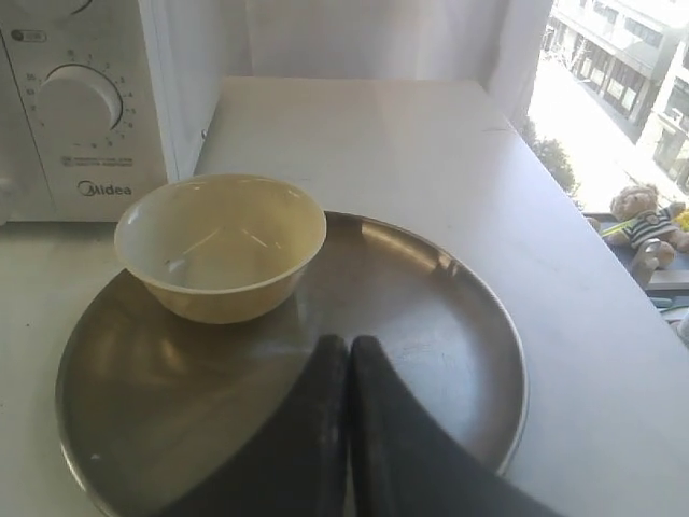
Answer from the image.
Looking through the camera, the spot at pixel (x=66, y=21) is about 31 cm away.
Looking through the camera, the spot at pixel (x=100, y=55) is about 32 cm away.
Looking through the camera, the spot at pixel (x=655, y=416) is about 26 cm away.
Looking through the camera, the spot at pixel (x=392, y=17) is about 78 cm away.
